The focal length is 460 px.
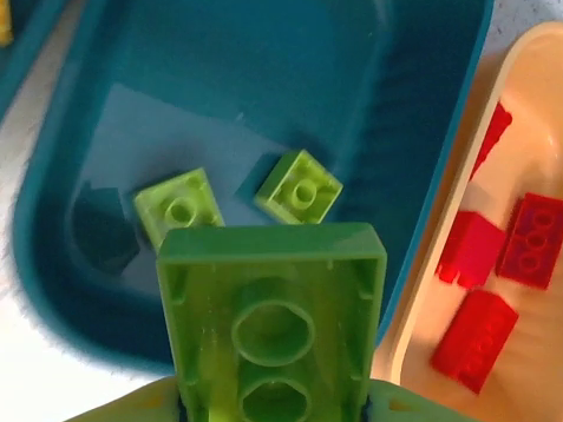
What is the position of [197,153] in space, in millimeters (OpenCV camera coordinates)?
(-43, -29, 233)

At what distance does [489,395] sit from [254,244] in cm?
31.6

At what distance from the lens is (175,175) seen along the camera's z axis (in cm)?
22.9

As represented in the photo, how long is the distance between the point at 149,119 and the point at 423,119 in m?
0.137

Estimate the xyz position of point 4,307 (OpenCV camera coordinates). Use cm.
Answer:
(-12.5, 4.3, 20.0)

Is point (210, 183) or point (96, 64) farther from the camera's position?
point (210, 183)

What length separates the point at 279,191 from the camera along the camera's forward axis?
0.238 metres

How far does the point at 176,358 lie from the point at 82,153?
6.44 inches

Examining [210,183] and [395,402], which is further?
[210,183]

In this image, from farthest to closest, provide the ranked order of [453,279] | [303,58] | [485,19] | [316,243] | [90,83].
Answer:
[453,279] > [303,58] > [485,19] > [90,83] > [316,243]

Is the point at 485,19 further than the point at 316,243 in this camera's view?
Yes

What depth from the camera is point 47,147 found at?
146 mm

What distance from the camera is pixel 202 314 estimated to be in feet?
0.241

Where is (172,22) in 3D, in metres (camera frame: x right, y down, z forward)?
(-0.052, -0.090, 0.224)

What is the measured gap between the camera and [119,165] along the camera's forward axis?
0.709 feet

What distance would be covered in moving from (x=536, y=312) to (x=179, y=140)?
275 mm

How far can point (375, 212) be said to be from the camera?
0.244m

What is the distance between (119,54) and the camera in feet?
0.698

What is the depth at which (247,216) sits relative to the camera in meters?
0.248

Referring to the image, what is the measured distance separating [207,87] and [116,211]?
0.077 m

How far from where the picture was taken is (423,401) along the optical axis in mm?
78

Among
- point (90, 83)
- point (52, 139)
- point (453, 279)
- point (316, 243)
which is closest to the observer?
point (316, 243)

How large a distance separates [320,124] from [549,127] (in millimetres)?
185
